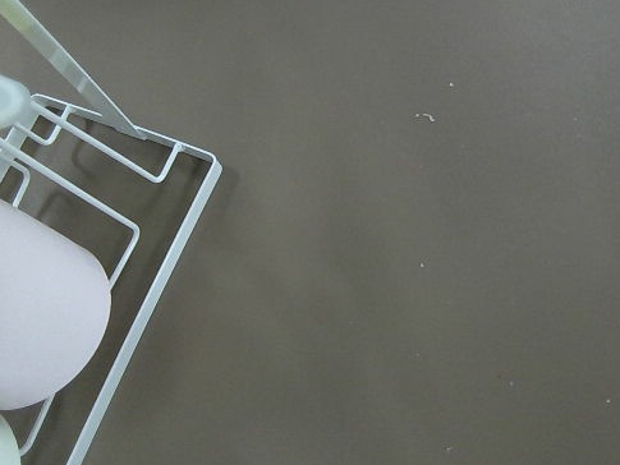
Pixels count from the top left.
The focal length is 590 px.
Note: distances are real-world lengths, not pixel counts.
Distance (pixel x=565, y=258, pixel x=261, y=99)	203 mm
pixel x=261, y=99 depth estimate	371 mm
pixel x=90, y=50 z distance from camera	395 mm
pixel x=90, y=50–pixel x=143, y=268 distance	158 mm
more remote of pixel x=242, y=96 and pixel x=565, y=258	pixel x=242, y=96
real distance pixel x=414, y=459 to pixel x=311, y=410	58 mm
measured depth of pixel x=311, y=410	316 mm
